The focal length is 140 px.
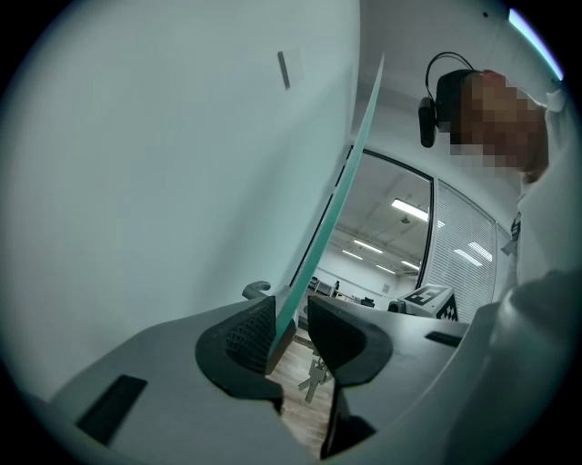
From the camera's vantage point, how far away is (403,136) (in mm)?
1031

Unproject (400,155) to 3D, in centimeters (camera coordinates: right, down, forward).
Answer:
(104.6, -72.7, 100.1)

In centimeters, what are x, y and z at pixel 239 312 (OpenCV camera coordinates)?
(-2.7, 4.3, 6.4)

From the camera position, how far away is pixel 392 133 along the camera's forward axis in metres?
1.061

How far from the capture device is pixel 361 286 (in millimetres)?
4833

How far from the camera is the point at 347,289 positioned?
4893 millimetres

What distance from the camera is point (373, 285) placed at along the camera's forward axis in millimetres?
4767

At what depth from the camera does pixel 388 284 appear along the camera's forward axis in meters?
4.685

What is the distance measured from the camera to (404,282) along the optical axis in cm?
461.2

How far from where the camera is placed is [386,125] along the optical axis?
3.576ft

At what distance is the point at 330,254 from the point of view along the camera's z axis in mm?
5241
